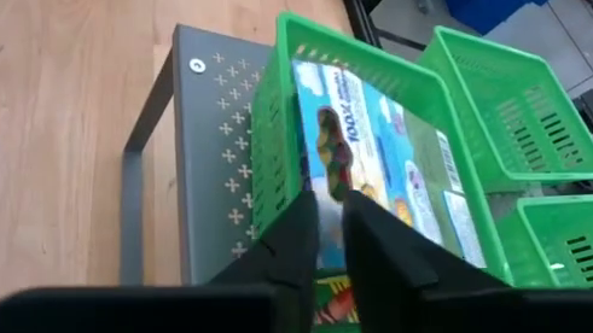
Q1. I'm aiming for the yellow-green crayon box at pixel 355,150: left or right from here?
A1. right

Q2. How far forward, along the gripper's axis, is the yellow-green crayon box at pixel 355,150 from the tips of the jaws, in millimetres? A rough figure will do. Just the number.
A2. 34

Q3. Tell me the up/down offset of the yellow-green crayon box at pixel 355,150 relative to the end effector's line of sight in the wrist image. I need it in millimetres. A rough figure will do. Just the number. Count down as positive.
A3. -3

